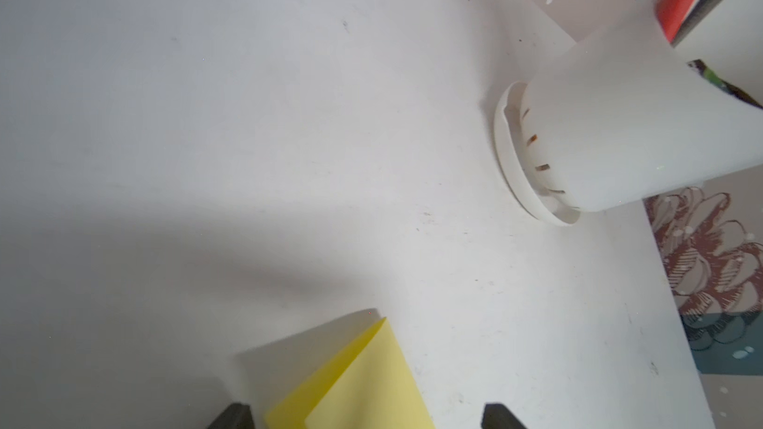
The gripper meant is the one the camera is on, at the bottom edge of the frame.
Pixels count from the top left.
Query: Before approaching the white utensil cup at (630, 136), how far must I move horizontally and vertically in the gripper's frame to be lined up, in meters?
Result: right: 0.149 metres, then up: 0.056 metres
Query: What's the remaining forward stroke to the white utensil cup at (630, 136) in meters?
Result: 0.122 metres
